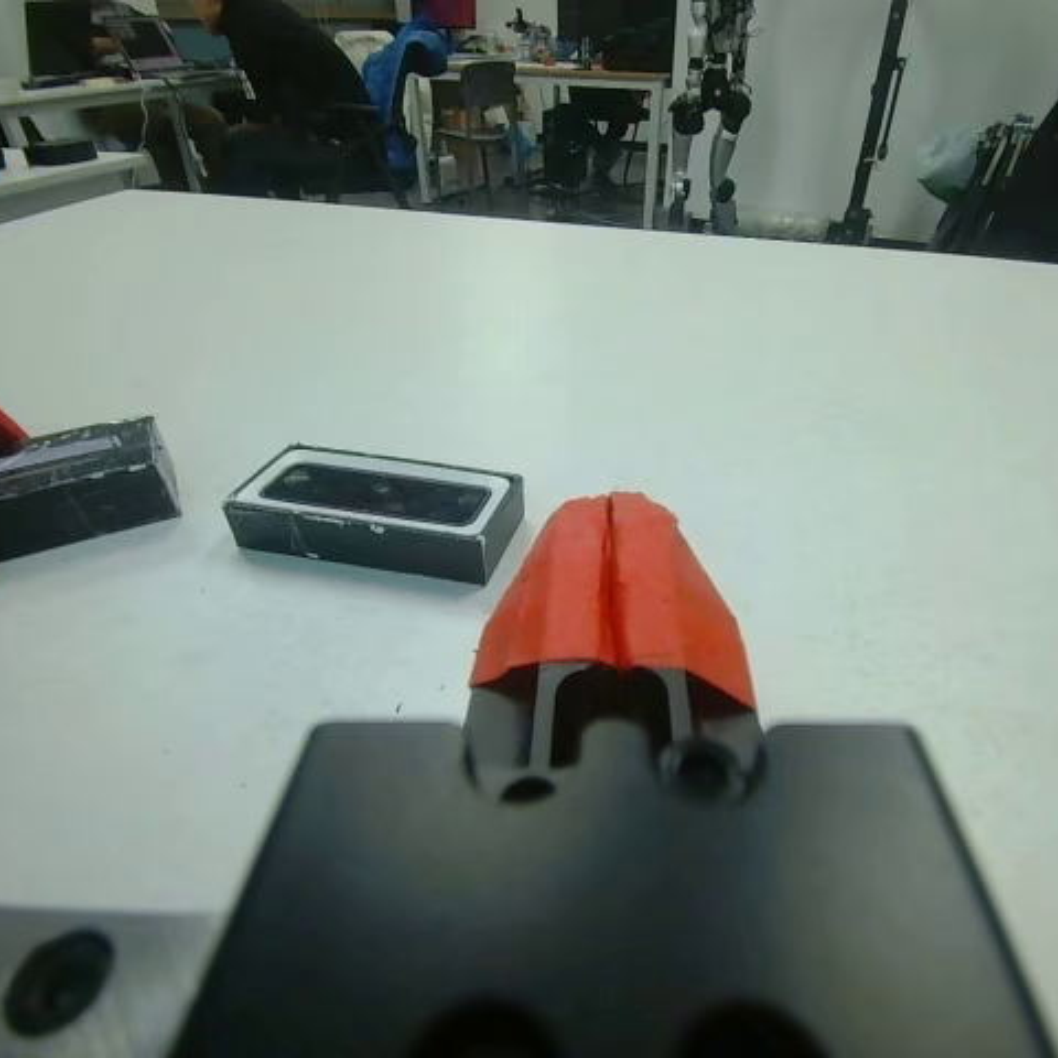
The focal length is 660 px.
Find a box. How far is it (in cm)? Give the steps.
Pixel: (402, 516)
Opposite edges: (236, 491), (515, 532)
Span in the image = √((515 - 236)² + (532 - 491)²) = 282 px
Real span ≈ 10.7 cm
Distance = focal length × real span / span in the image = 660 × 10.7 / 282 = 25.0 cm
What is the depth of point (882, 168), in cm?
300.3
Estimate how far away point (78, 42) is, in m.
2.294
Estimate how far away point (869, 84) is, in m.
2.904
